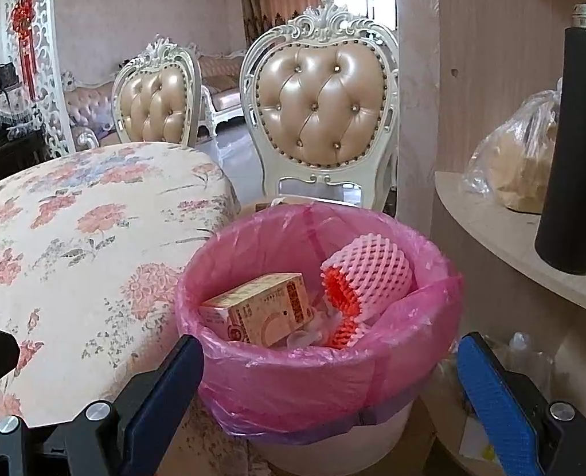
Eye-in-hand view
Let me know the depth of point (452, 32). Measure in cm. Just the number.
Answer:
34.3
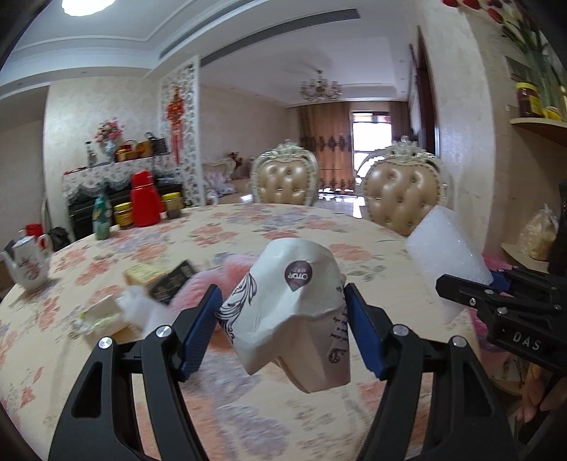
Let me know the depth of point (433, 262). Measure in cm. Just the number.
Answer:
14.7
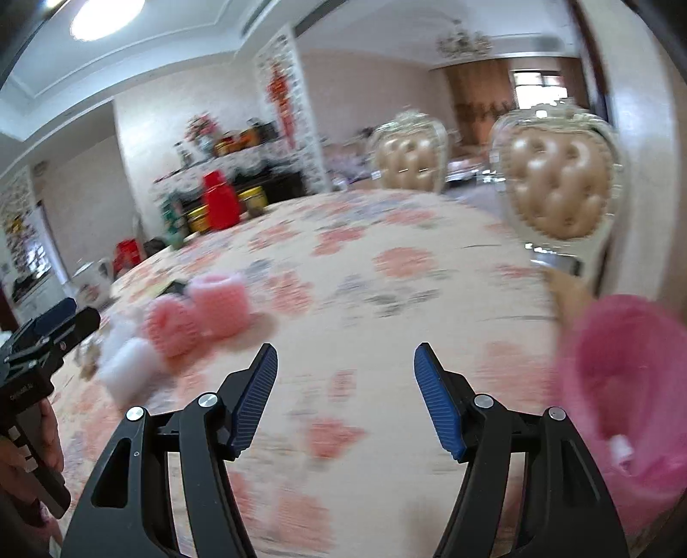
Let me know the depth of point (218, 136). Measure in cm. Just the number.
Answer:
239.5
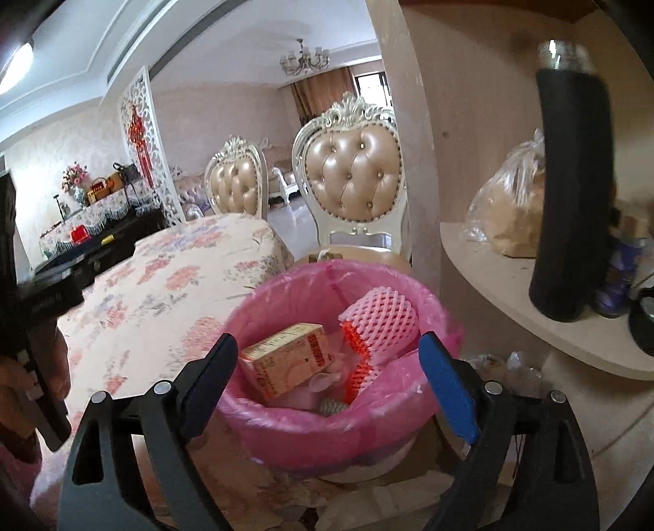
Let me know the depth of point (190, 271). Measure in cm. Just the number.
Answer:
48.2
